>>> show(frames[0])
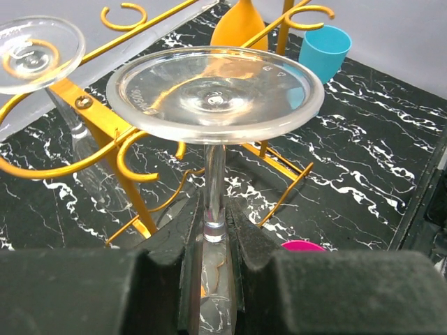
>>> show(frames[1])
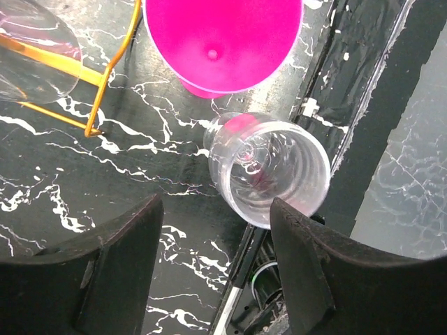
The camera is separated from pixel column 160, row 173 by 32.0 cm.
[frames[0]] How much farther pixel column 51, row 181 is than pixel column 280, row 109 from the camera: 41.8 cm.
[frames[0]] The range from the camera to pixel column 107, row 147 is 13.4 cm.
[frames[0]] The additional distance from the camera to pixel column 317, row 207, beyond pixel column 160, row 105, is 39.8 cm.
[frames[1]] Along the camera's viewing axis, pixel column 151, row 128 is 30.8 cm out.
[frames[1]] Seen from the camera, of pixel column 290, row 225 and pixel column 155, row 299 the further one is pixel column 155, row 299.
